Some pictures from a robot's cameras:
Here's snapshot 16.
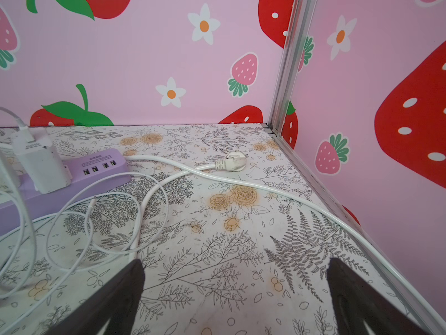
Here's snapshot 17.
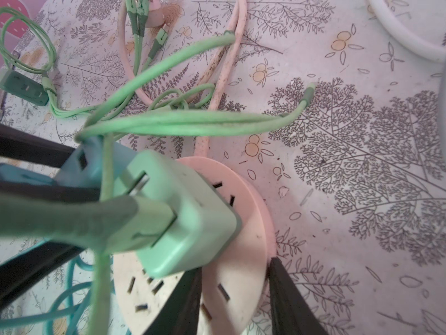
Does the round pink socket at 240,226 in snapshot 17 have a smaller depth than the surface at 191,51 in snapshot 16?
Yes.
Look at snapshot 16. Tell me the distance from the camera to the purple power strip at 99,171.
26.2 cm.
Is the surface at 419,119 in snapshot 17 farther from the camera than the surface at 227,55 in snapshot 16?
No.
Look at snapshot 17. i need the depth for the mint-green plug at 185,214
6.8 cm.
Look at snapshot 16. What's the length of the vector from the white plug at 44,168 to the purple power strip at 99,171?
5.6 cm.
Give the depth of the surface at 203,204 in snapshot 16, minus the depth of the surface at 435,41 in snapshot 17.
16.5 cm.
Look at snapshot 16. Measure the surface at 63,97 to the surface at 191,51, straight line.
27.4 cm.
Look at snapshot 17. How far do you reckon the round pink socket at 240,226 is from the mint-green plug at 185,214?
3.7 cm.
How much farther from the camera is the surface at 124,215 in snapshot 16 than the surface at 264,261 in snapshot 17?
16.2 cm.
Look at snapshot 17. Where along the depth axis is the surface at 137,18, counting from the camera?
19.8 cm.
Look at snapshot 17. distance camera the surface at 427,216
9.0 cm.
